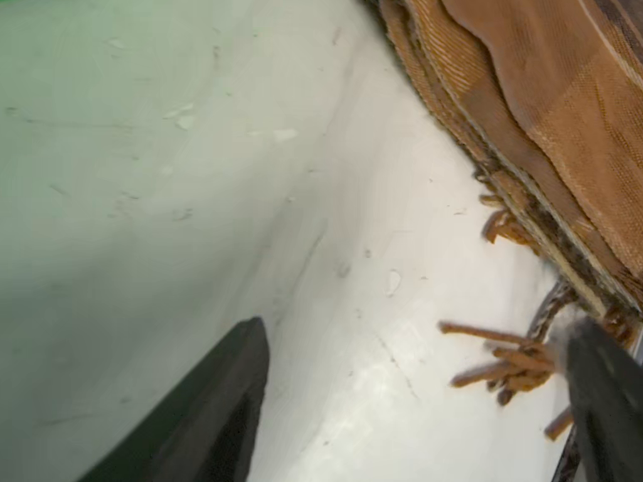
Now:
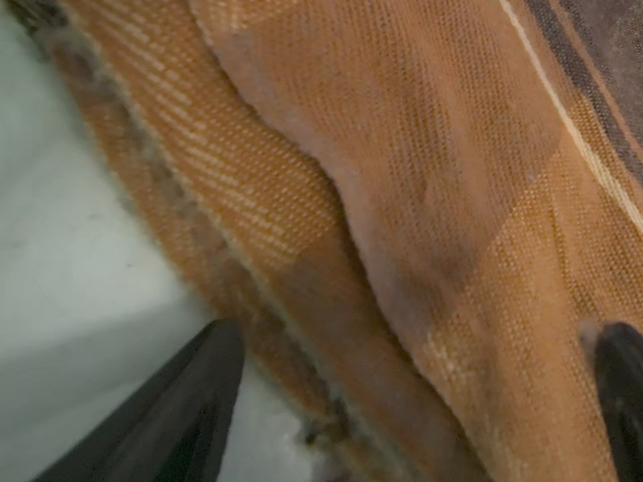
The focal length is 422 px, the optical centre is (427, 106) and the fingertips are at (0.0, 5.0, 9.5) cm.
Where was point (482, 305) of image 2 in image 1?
[558, 121]
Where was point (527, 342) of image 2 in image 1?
[583, 143]
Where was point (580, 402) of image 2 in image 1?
[614, 178]
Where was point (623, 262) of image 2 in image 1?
out of view
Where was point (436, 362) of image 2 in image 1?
[537, 135]
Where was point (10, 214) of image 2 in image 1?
[361, 65]
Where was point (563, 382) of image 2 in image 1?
[604, 167]
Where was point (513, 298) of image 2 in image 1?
[574, 122]
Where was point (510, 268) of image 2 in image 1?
[572, 109]
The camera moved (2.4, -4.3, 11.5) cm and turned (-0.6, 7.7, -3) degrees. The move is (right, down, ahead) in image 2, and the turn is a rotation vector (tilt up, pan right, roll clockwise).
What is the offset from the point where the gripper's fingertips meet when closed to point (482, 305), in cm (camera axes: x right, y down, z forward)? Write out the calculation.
Same point in image 1: (558, 121)
Lens distortion: small
Corrected for the turn = (558, 121) rotated by (0.6, -7.7, 3) degrees = (497, 121)
Disparity in y = 121 - 305 = -184 px
Pixels from centre = 121 - 106 = 15 px
Depth = (focal length * move down - pixels from centre * move ahead) / disparity = (422 * (-4.3) - 15 * 11.5) / (-184) = (-1814.6 - 172.5) / (-184) = -1987.1 / (-184) = 10.8 cm
Right of the camera ~ 1.4 cm
Down from the camera ~ 4.8 cm
Offset = (right, down, depth) - fingertips = (1.4, 4.8, 10.8) - (0.0, 5.0, 9.5) = (1.4, -0.2, 1.3) cm
Would the fingertips close on that exact spot? maybe
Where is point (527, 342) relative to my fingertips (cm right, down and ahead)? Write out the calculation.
Same point in image 1: (583, 143)
Lens distortion: small
Corrected for the turn = (583, 143) rotated by (0.6, -7.7, 3) degrees = (519, 144)
Disparity in y = 144 - 342 = -198 px
Pixels from centre = 144 - 106 = 38 px
Depth = (focal length * move down - pixels from centre * move ahead) / disparity = (422 * (-4.3) - 38 * 11.5) / (-198) = (-1814.6 - 437) / (-198) = -2251.6 / (-198) = 11.4 cm
Right of the camera ~ 2.7 cm
Down from the camera ~ 6.0 cm
Offset = (right, down, depth) - fingertips = (2.7, 6.0, 11.4) - (0.0, 5.0, 9.5) = (2.7, 1.0, 1.9) cm
Would the fingertips close on that exact spot? maybe
